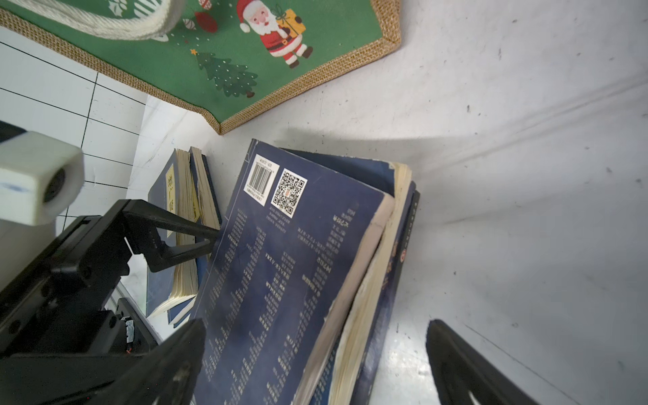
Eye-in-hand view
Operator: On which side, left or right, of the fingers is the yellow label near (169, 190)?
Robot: Easy: left.
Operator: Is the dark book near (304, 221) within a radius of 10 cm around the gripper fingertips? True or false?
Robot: True.
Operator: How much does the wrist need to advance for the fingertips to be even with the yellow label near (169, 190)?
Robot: 22.0 cm forward.
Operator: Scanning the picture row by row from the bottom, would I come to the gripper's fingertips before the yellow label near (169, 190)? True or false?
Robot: True.
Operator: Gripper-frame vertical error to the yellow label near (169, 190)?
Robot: Shift 3.7 cm down.
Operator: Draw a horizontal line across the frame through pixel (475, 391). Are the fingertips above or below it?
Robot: In the frame, the fingertips are above pixel (475, 391).
